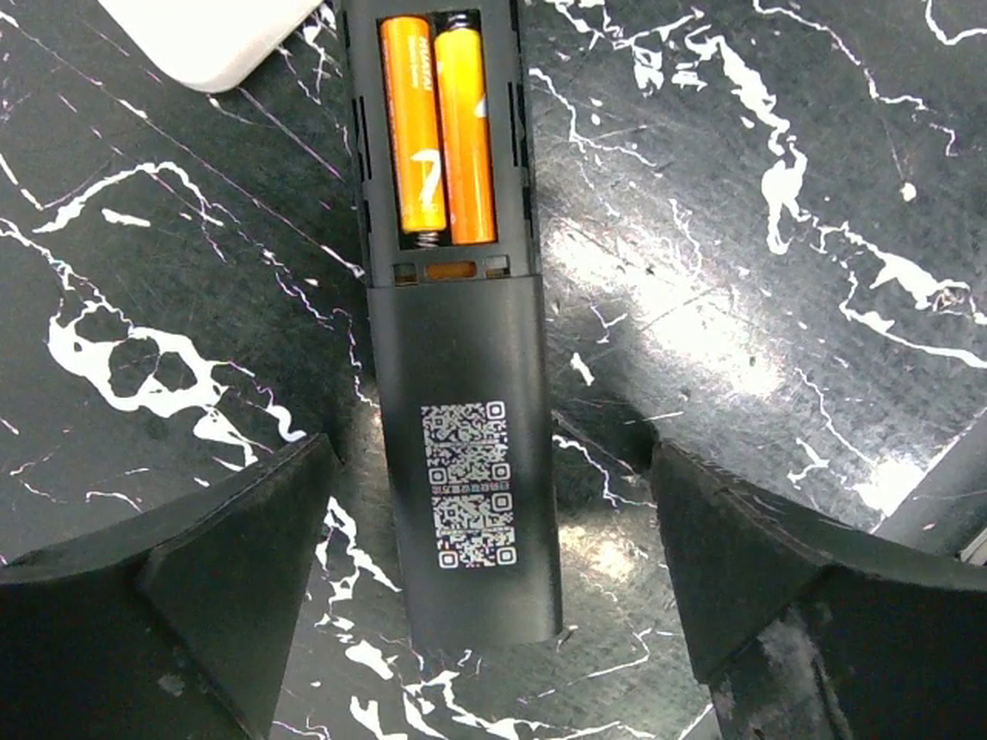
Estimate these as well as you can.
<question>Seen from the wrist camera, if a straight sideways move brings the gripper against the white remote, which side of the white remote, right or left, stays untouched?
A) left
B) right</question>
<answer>A</answer>
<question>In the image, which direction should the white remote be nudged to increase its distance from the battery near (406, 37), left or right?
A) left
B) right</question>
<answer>A</answer>
